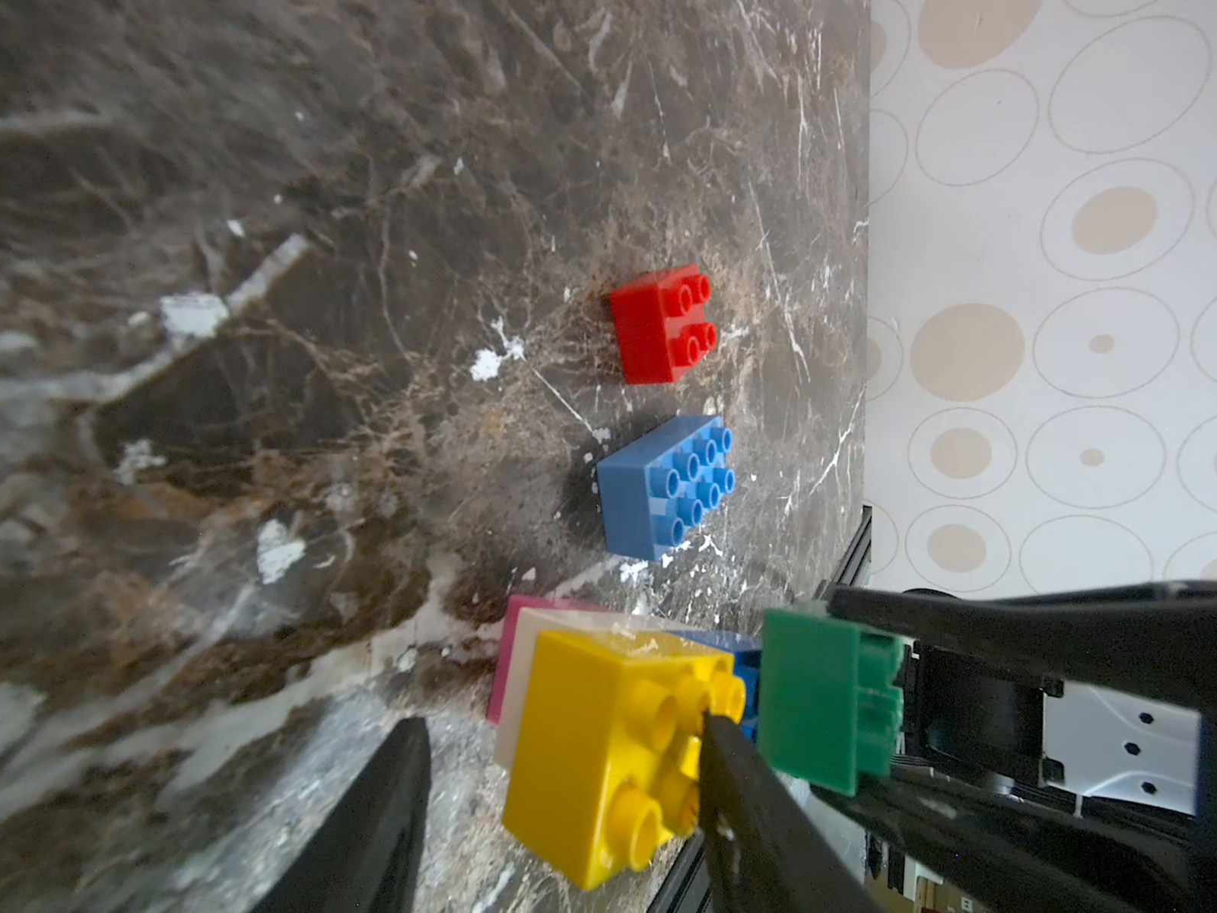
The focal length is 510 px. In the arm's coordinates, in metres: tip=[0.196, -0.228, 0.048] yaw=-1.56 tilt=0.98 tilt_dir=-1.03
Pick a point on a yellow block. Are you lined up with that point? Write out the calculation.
Yellow block: pixel (625, 689)
Where the gripper would land if it went straight down: (560, 745)
Offset right in the picture ≈ -0.002 m
Offset up in the picture ≈ 0.015 m
Picture right, in the arm's axes = (cos(yaw), sin(yaw)) = (cos(-1.56), sin(-1.56)) = (0.011, -1.000)
Picture up, in the arm's axes = (-sin(yaw), cos(yaw)) = (1.000, 0.011)
Move = offset right × picture right + offset up × picture up = -0.002 × (0.011, -1.000) + 0.015 × (1.000, 0.011) = (0.015, 0.002) m
Target = tip + move = (0.196, -0.228) + (0.015, 0.002) = (0.211, -0.226) m
Length of the move = √(0.015² + 0.002²) = 0.015 m
Lined up (within 0.02 m)? 0.015 < 0.02, so yes
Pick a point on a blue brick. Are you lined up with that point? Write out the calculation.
Blue brick: pixel (661, 483)
Where the gripper would land if it went straight down: (560, 745)
Offset right in the picture ≈ 0.073 m
Offset up in the picture ≈ 0.040 m
Picture right, in the arm's axes = (cos(yaw), sin(yaw)) = (cos(-1.56), sin(-1.56)) = (0.011, -1.000)
Picture up, in the arm's axes = (-sin(yaw), cos(yaw)) = (1.000, 0.011)
Move = offset right × picture right + offset up × picture up = 0.073 × (0.011, -1.000) + 0.040 × (1.000, 0.011) = (0.041, -0.073) m
Target = tip + move = (0.196, -0.228) + (0.041, -0.073) = (0.237, -0.301) m
Length of the move = √(0.041² + (-0.073)²) = 0.084 m
Lined up (within 0.02 m)? 0.084 ≥ 0.02, so no
